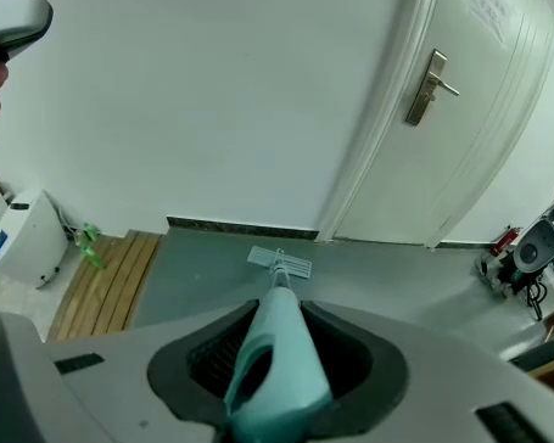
How far does the point at <141, 150> lie from the point of view of this shot in millimeters? A rough figure will do. Digits only. 796
What is the distance between the camera and the point at <179, 254> in millimeters? A rough figure will do. Digits only. 1071
How far does the camera sit from the point at <211, 175> in millimeters? A rough figure will do. Digits only. 942
Taking depth into account, what's the distance between the point at <442, 208> and the point at <233, 261> in millimeters? A rough figure will do. Digits only. 1632
For this image, determine the depth of the point at <442, 208>. (in millimeters) A rough figure will do. Digits only. 1179
Which has the lower depth value, the point at <123, 97> or the point at <233, 261>? point at <123, 97>
